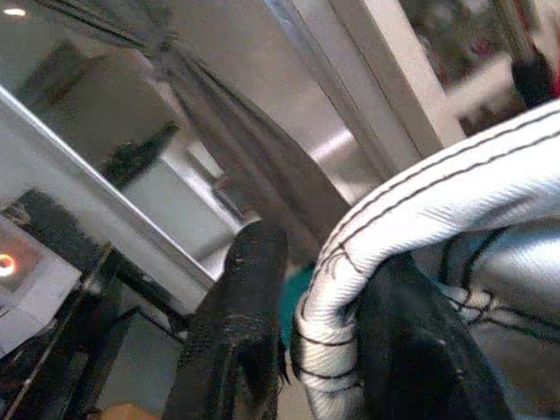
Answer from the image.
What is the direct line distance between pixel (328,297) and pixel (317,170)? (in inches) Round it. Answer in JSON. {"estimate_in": 42}
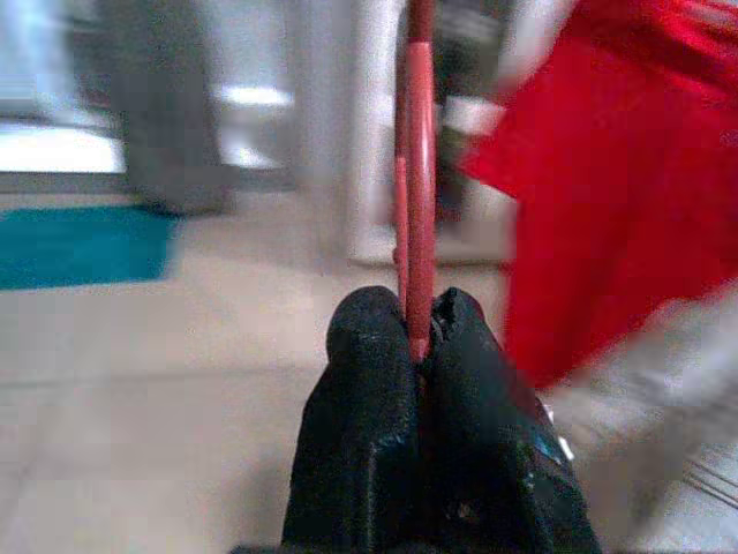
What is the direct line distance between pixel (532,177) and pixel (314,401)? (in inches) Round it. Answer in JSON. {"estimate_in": 23}
